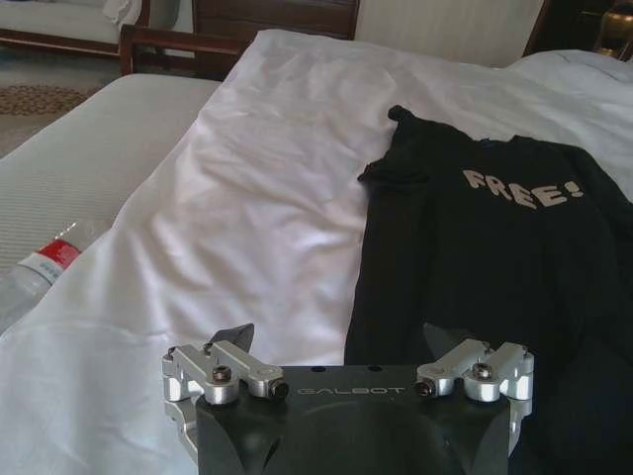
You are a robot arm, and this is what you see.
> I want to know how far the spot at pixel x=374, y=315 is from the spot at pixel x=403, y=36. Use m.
around 3.423m
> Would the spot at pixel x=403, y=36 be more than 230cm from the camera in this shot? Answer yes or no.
yes
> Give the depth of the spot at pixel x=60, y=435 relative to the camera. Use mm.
around 207mm
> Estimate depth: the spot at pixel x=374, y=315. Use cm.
around 30.8cm
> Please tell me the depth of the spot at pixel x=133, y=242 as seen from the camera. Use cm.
around 35.2cm
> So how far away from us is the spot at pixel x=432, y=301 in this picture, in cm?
around 32.4cm
